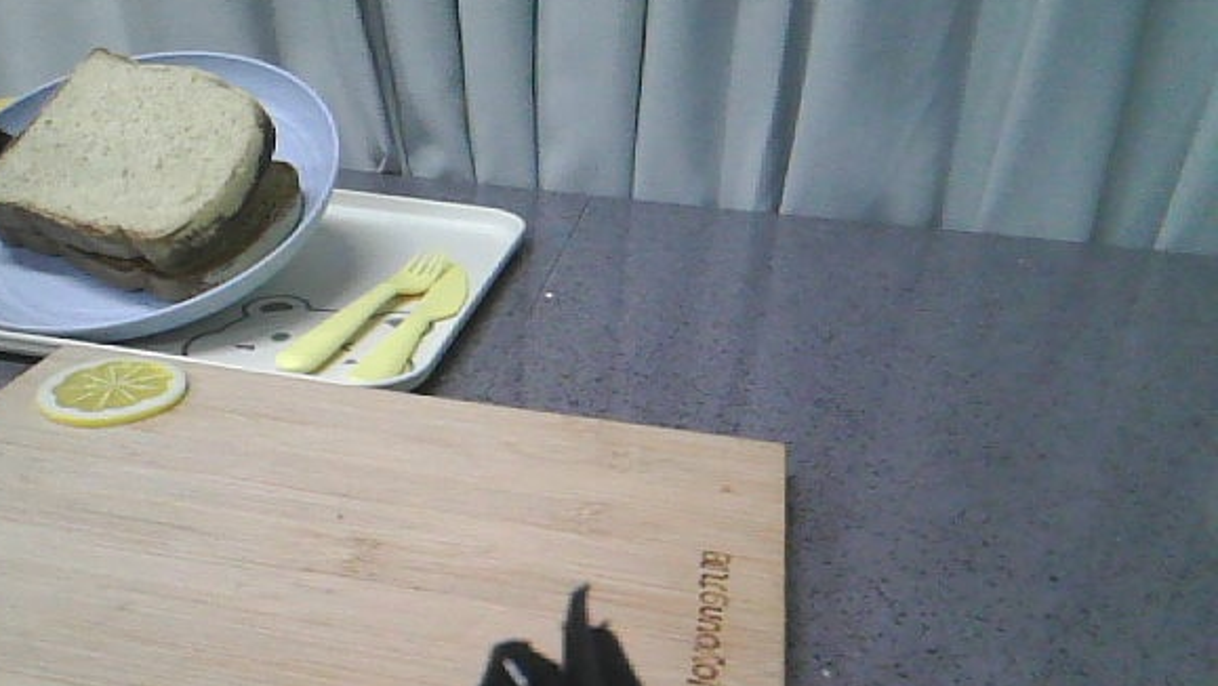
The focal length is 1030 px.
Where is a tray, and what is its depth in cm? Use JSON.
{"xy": [369, 234], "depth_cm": 66.8}
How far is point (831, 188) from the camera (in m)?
0.74
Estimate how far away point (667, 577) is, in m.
0.35
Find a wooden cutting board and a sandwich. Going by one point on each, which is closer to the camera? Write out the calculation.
Wooden cutting board: at (181, 644), depth ≈ 31.3 cm
Sandwich: at (146, 177), depth ≈ 52.4 cm
Depths: 31.3 < 52.4
Closer to the camera: wooden cutting board
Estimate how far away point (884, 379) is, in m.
0.53
